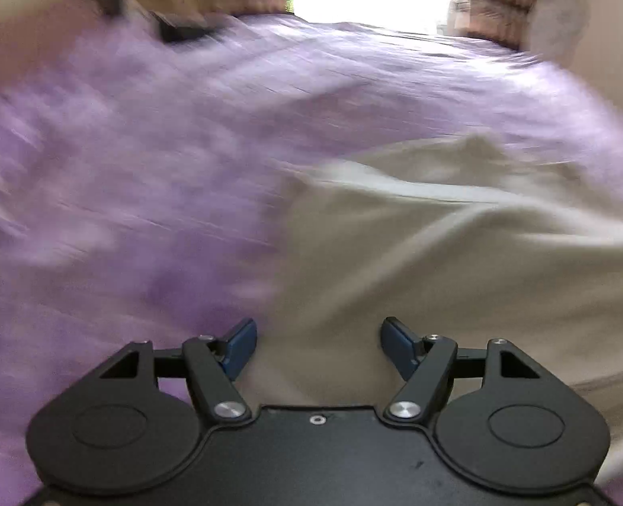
Estimate the distance from the camera to the cream-white garment at 453,251. Answer in a sentence. Answer: Relative to the camera, the cream-white garment at 453,251 sits at a depth of 14.5 centimeters.
Estimate the distance from the camera to the purple bedsheet at 132,171. Answer in a sentence. Answer: Relative to the camera, the purple bedsheet at 132,171 sits at a depth of 25.6 centimeters.
Estimate the distance from the camera to the surface at 234,163. Answer in a sentence. Answer: Relative to the camera, the surface at 234,163 sits at a depth of 25.8 centimeters.
Estimate the distance from the camera to the surface at 277,71. Answer in a sentence. Answer: Relative to the camera, the surface at 277,71 sits at a depth of 42.0 centimeters.
Estimate the distance from the camera to the surface at 175,134. Answer in a sentence. Answer: Relative to the camera, the surface at 175,134 sits at a depth of 29.7 centimeters.
Estimate the distance from the camera to the surface at 121,203. Answer in a sentence. Answer: Relative to the camera, the surface at 121,203 sits at a depth of 22.5 centimeters.
Depth reading at the surface at 416,89? Answer in a sentence. Answer: From where the picture was taken, the surface at 416,89 is about 37.0 centimeters away.
How far would I have to move to get from the cream-white garment at 453,251 to the purple bedsheet at 132,171 in a straight line? Answer in a sentence. Answer: The vector from the cream-white garment at 453,251 to the purple bedsheet at 132,171 has a length of 28.8 centimeters.
